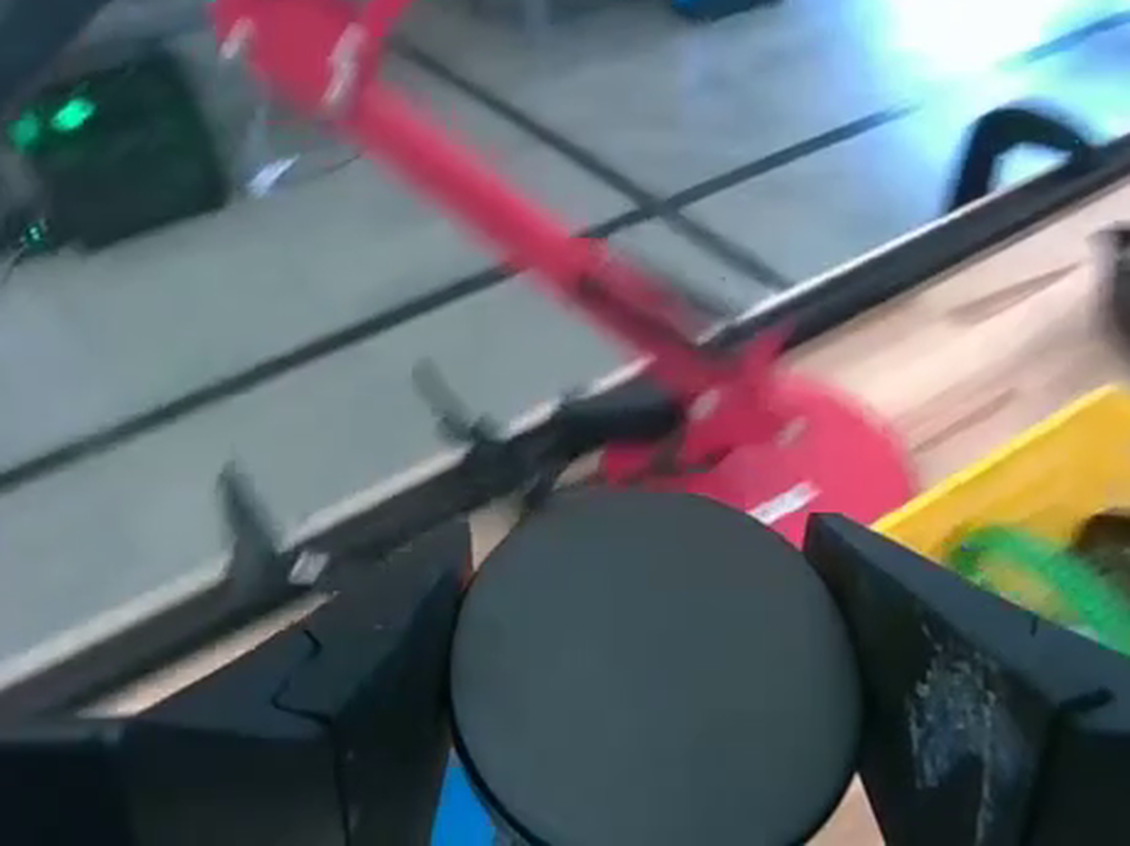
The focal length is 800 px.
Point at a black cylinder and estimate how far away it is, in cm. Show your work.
Position in the image: (655, 663)
Opposite edges: (452, 666), (854, 666)
Size in the image = 854 − 452 = 402 px
Physical size ≈ 4.2 cm
Depth = focal length × physical size ÷ size in the image = 800 × 4.2 ÷ 402 = 8.4 cm
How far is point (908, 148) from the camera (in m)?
2.451
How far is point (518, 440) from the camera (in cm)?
39.2
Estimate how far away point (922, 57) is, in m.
2.946
